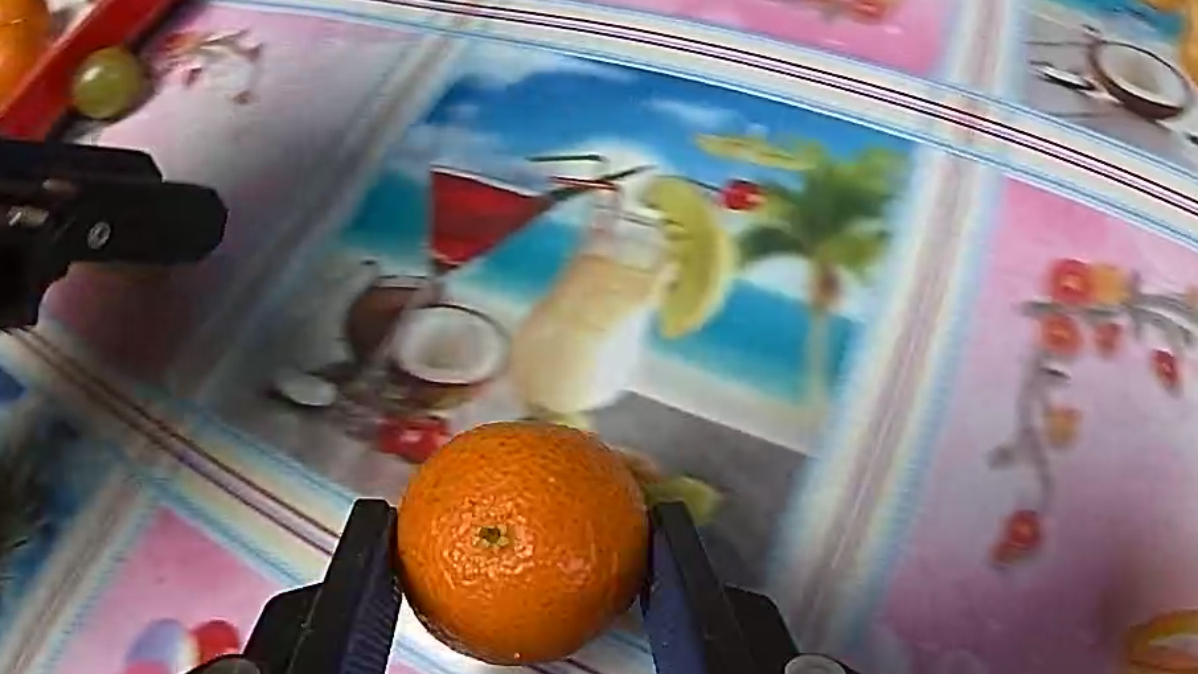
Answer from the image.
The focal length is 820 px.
- How wide must the gripper open to fit around the orange mandarin at pixel 524,546?
- 3.5 centimetres.
- I'd like the distance from the camera to the orange mandarin at pixel 524,546.
- 10.3 centimetres.
